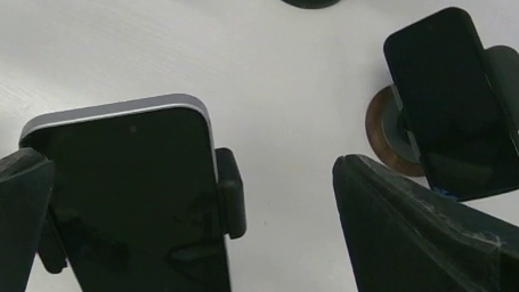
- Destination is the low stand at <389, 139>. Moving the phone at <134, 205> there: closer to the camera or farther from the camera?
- Farther.
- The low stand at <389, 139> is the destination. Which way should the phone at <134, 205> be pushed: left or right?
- Right.
